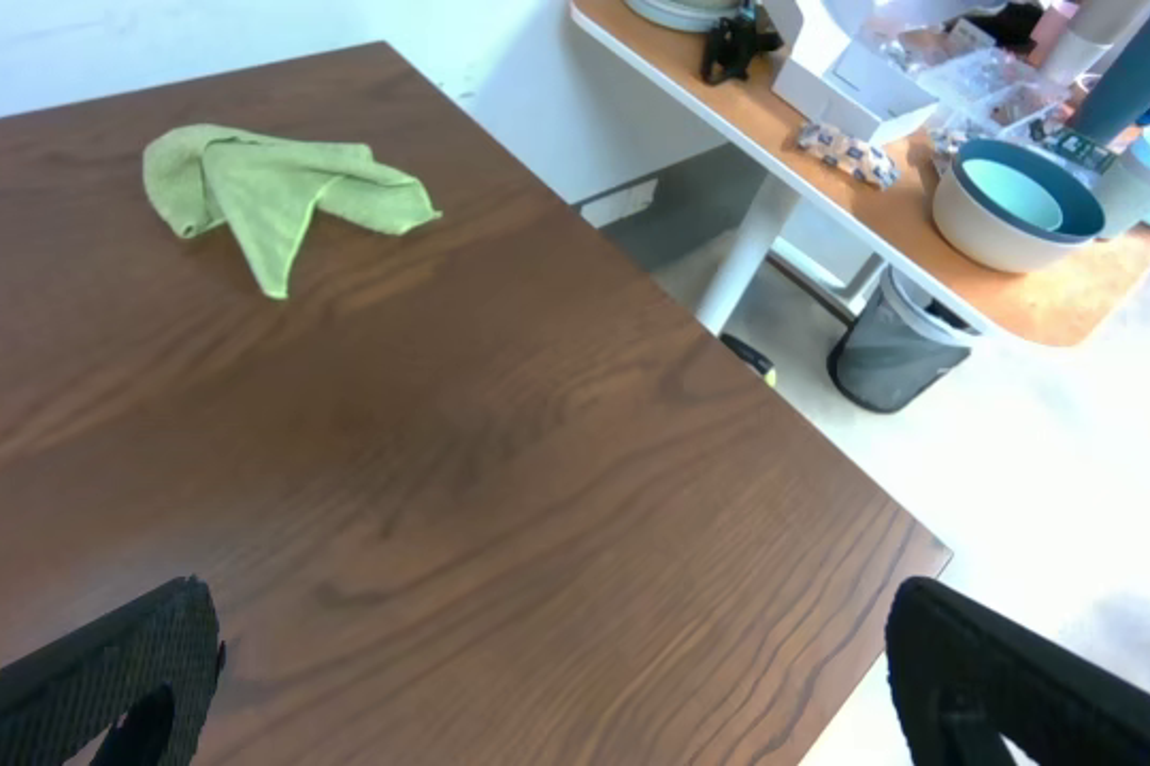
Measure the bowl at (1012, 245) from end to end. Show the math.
Physical span ≈ 15.7 cm
Edges: (946, 172), (1079, 248)
Apparent span = √((1079 − 946)² + (248 − 172)²) = 153 px
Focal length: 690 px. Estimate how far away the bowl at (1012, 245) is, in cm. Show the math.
Distance = focal length × physical span / apparent span = 690 × 15.7 / 153 = 70.8 cm
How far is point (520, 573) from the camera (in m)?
0.46
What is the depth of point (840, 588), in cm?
50.5
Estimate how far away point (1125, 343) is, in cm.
218.5
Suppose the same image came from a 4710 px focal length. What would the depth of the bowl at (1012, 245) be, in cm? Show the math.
Distance = focal length × physical span / apparent span = 4710 × 15.7 / 153 = 483.3 cm
